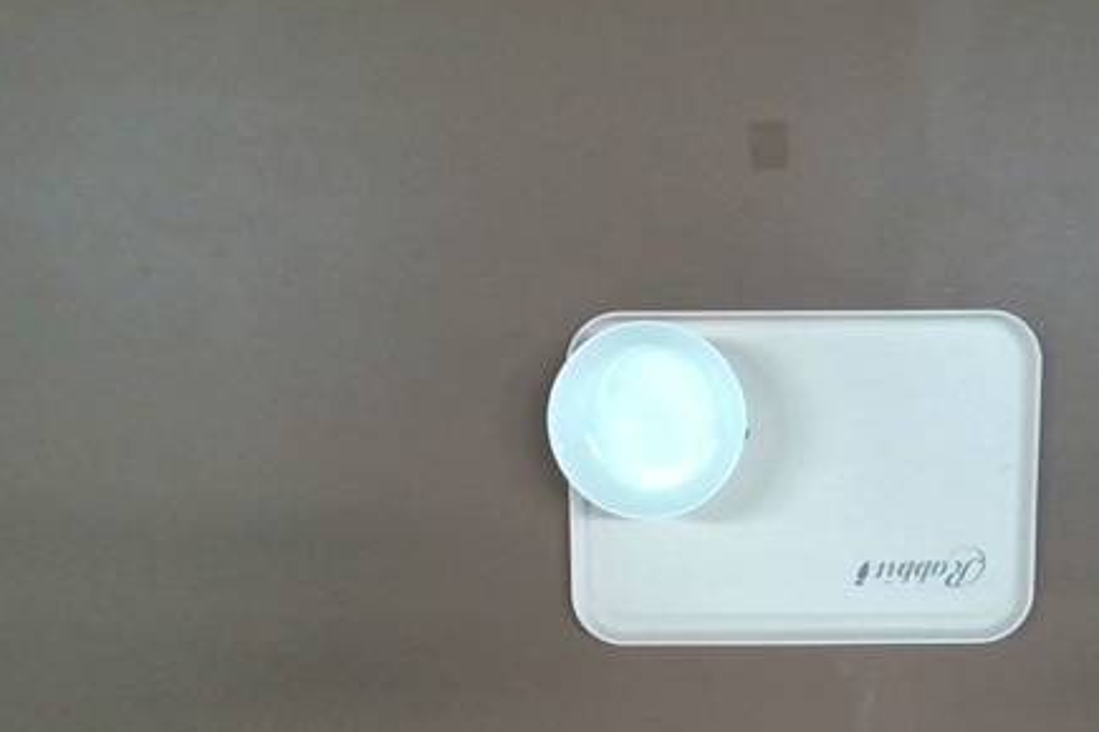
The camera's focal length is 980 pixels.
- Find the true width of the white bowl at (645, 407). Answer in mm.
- 121mm
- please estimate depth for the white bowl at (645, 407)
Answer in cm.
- 62.4cm
